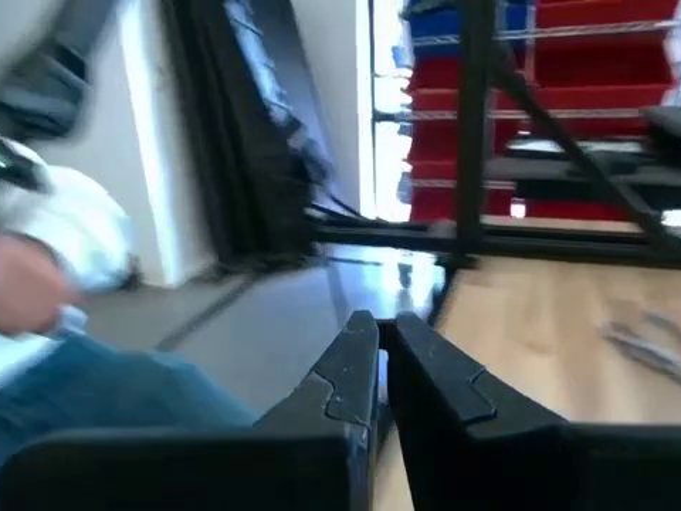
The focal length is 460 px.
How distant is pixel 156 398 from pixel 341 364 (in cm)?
53.5

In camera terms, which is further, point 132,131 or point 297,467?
point 132,131

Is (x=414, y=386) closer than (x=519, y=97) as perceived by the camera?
Yes

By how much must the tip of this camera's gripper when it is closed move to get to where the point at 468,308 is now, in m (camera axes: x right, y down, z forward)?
(0.113, 0.033, 0.335)

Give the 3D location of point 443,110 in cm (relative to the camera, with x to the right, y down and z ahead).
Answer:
(46.5, -65.6, 206.8)

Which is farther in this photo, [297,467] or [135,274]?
[135,274]

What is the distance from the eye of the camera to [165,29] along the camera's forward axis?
98.50 inches

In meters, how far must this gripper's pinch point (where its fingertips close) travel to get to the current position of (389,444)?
0.199

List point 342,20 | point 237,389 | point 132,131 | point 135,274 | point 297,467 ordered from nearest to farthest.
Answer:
point 297,467 < point 237,389 < point 132,131 < point 135,274 < point 342,20

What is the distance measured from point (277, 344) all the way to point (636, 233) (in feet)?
5.055

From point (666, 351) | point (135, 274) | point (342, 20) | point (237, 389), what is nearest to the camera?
point (666, 351)

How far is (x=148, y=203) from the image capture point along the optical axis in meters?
2.502

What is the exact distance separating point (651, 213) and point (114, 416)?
0.628 metres

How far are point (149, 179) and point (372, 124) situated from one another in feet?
5.312

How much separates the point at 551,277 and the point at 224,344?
5.335 feet

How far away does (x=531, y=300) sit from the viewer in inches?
17.84

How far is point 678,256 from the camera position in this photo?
1.618 feet

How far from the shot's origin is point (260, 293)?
7.863 ft

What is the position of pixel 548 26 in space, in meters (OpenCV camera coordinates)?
(0.433, -0.477, 0.945)

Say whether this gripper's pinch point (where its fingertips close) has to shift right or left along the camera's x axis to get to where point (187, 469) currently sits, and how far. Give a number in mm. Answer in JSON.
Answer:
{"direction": "left", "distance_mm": 23}

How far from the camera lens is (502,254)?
0.567 meters

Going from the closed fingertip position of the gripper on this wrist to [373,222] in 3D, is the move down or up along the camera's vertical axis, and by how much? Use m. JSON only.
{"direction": "up", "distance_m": 0.066}

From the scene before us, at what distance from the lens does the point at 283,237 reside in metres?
2.694

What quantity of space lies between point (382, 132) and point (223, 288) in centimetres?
171.0

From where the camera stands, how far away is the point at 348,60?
123.37 inches

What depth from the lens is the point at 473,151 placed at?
0.534 metres

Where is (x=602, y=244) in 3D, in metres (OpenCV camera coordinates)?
(0.304, -0.012, 0.528)
